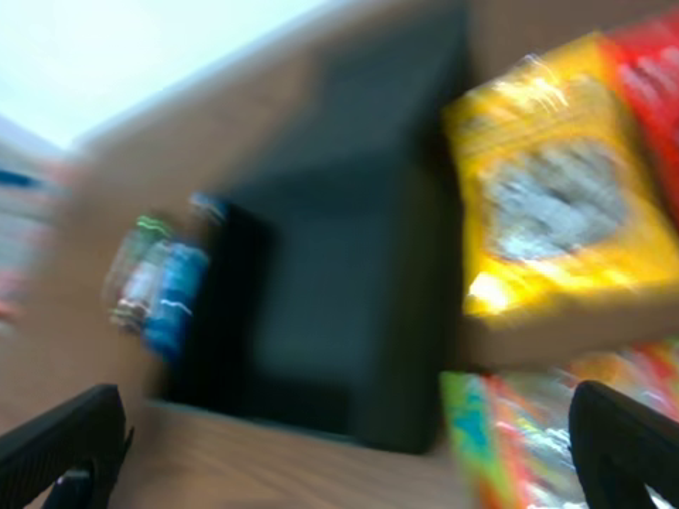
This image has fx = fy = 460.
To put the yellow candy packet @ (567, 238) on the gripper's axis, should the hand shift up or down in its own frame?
down
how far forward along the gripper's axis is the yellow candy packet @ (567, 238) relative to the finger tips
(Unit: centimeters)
16.0 cm
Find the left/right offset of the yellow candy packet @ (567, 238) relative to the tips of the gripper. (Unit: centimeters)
right by 12.4 cm
